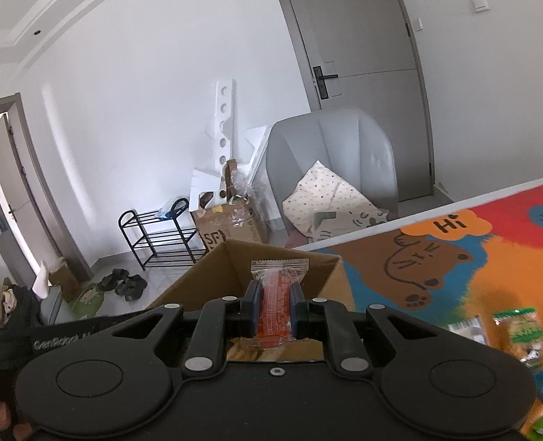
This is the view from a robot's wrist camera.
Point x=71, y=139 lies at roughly 1.761 metres from the camera.
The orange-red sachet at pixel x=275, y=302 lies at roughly 0.123 metres from the camera.
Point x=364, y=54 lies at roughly 1.446 metres from the camera.
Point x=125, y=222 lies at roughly 2.054 metres from the camera.
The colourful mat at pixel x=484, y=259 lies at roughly 0.282 metres from the camera.
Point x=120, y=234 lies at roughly 2.131 metres from the camera.
